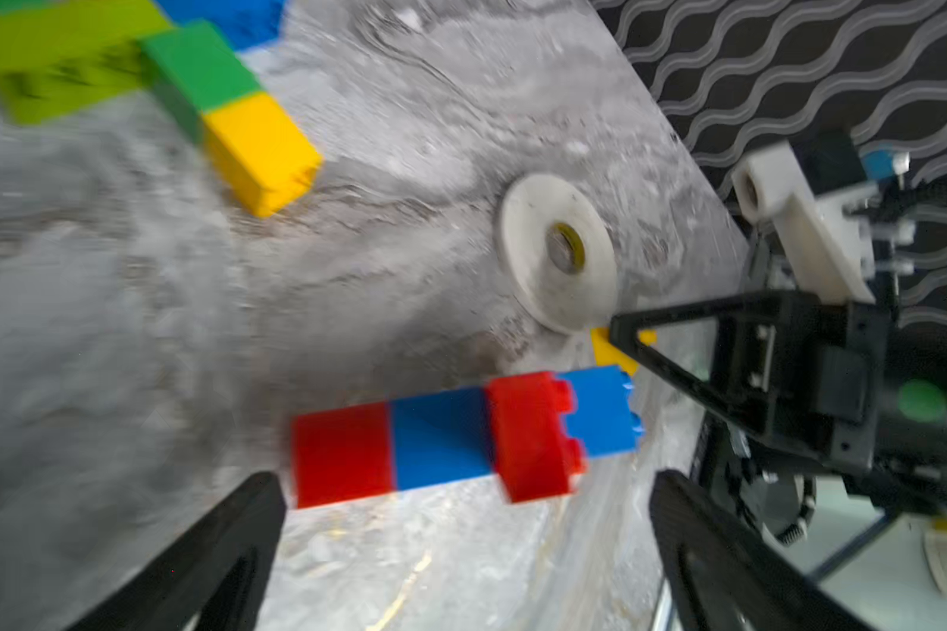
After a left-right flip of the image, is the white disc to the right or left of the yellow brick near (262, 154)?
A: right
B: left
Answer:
B
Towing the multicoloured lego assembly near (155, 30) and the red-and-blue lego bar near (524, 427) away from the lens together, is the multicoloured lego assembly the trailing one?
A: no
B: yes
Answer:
A
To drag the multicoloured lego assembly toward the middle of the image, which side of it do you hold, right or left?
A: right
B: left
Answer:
A
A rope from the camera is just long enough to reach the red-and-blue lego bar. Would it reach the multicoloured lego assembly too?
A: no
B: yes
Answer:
A
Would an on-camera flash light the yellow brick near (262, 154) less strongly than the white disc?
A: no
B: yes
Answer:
A
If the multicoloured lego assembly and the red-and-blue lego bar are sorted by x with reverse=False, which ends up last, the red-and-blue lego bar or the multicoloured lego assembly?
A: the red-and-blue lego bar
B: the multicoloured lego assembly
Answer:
A
